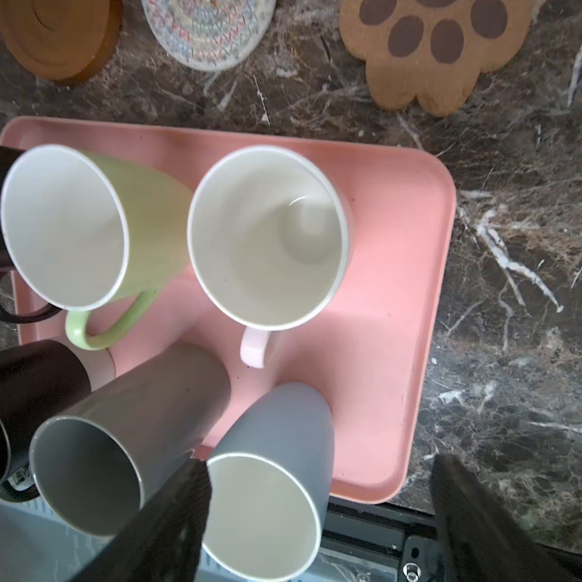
Operator: my fingertips and the paw coaster located at (426,45): how far apart in centimetres?
Robot: Measured from the fingertips, the paw coaster located at (426,45) is 24.0 cm away.
